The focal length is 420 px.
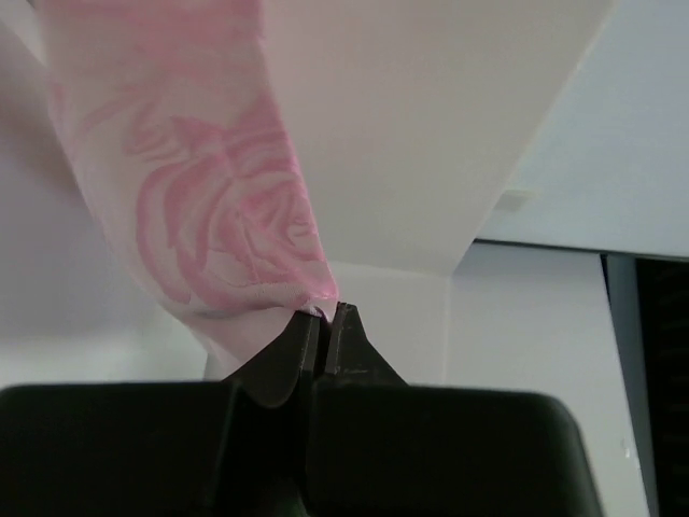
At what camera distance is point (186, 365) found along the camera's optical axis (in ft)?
2.83

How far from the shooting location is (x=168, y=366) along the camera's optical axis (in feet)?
2.57

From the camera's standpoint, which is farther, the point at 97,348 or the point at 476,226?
the point at 476,226

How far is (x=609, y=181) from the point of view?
64.9 cm

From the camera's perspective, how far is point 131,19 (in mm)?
147

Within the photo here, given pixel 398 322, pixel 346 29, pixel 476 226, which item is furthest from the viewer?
pixel 398 322

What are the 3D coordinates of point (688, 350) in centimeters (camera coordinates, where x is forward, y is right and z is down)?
(226.0, 185.8, 47.6)

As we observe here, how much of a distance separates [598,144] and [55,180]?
0.68m

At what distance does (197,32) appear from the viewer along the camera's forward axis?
152 millimetres

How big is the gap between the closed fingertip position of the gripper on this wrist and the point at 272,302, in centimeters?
2.0

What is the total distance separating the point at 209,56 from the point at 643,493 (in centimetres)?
112.3

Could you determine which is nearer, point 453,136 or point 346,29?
point 346,29

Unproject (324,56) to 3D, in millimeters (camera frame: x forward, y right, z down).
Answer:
(436, -21, -213)

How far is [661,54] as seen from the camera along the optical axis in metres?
0.42

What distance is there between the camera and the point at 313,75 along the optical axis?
0.47 m

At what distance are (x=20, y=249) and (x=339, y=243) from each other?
0.62 metres

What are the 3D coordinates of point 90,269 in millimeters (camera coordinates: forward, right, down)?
(545, -330, 10)

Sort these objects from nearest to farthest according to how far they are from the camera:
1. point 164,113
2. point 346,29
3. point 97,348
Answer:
1. point 164,113
2. point 346,29
3. point 97,348

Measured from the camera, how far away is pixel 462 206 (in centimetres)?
70.2

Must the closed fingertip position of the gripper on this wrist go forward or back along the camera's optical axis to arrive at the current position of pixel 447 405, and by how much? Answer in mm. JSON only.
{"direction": "back", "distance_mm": 116}

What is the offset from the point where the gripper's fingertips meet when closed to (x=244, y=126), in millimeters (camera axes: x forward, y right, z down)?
(14, -33, -69)

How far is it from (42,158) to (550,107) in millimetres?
555

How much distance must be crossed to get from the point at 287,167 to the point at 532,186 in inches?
24.91

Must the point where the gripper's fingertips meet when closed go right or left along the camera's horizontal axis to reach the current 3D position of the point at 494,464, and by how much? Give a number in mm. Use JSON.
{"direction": "right", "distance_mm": 17}

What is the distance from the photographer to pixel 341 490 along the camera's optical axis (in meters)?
0.03

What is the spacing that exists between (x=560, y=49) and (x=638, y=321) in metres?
2.90

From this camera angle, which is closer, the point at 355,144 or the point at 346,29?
the point at 346,29
